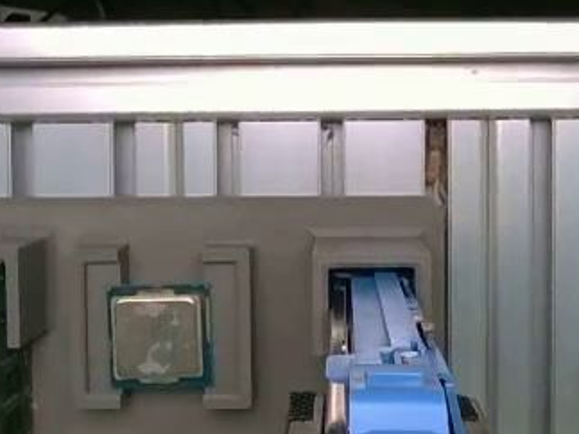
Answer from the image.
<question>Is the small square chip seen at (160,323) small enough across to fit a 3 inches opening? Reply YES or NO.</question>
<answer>YES</answer>
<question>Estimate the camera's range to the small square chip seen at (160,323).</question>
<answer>Roughly 25.2 centimeters.</answer>
